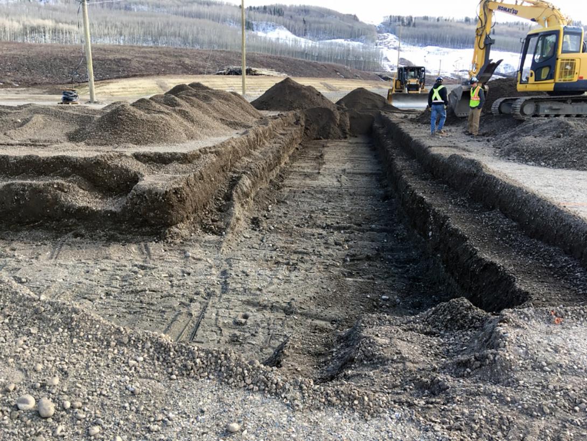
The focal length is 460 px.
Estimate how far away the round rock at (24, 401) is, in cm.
268.0
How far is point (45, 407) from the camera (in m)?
2.623
